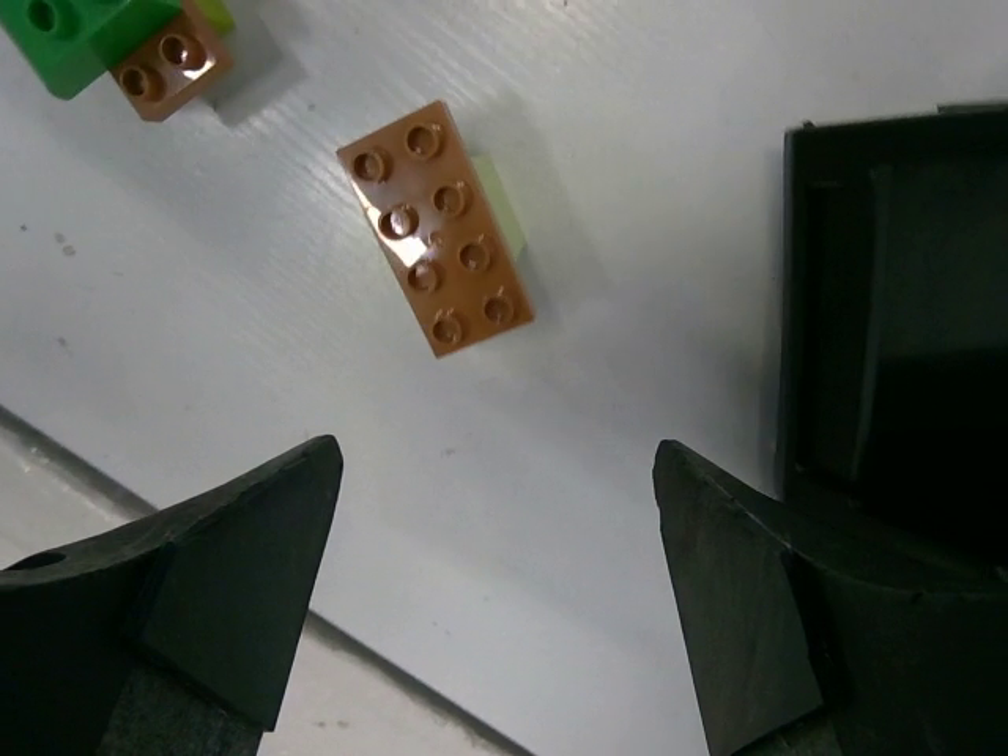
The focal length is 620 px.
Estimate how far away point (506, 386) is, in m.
0.23
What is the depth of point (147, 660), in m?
0.07
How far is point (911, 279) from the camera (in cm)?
19.7
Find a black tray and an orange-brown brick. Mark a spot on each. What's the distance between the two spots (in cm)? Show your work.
Black tray: at (898, 315), depth ≈ 20.2 cm
Orange-brown brick: at (441, 226), depth ≈ 16.7 cm
Offset in the image plane ≈ 14.8 cm
Depth offset = 20.2 - 16.7 = 3.5 cm
Total distance = √(offset in the image plane² + depth offset²) = √(14.8² + 3.5²) = 15.2 cm
